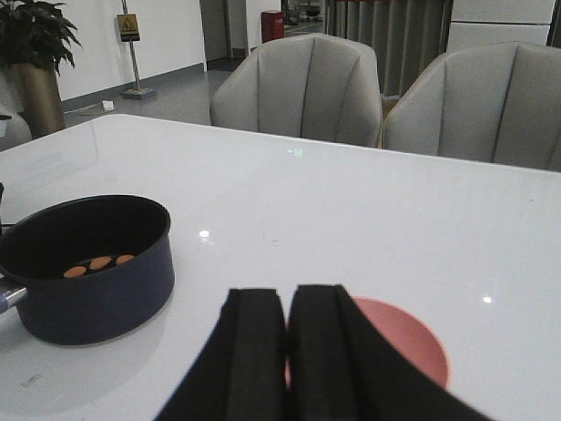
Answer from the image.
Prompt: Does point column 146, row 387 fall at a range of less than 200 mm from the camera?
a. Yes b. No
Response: b

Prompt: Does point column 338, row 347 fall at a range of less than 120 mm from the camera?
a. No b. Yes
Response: b

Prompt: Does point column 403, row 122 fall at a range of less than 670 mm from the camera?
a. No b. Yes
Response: a

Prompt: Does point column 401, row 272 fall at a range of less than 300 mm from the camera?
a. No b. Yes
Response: a

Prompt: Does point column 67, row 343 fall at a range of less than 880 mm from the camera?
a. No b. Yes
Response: b

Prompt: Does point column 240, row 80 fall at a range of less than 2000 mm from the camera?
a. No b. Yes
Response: b

